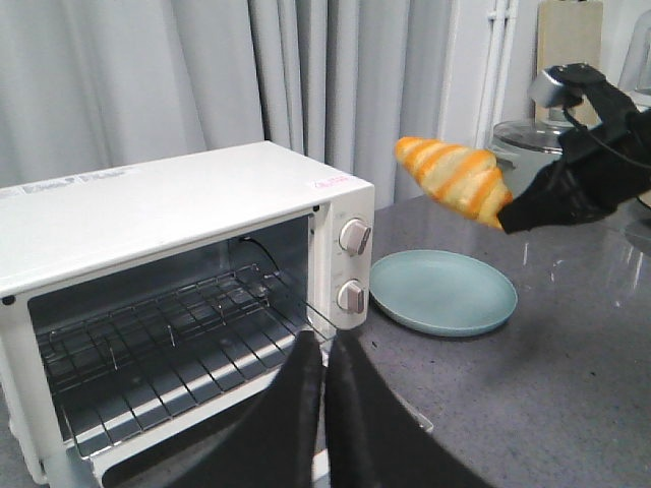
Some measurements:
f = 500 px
Q1. What's the depth of the bread @ x=453, y=179 in this frame?
(A) 177.7 cm (B) 90.9 cm (C) 46.5 cm
A1. C

Q2. What's the depth of point x=572, y=380 in this frame?
(A) 84.3 cm (B) 55.9 cm (C) 127.2 cm (D) 192.0 cm
A2. B

Q3. What's the depth of the cream-white oven @ x=183, y=219 in this frame?
(A) 91.8 cm (B) 42.9 cm
A3. B

Q4. What's the depth of point x=577, y=298 in this frame?
(A) 131.7 cm (B) 70.6 cm (C) 37.8 cm (D) 245.8 cm
A4. B

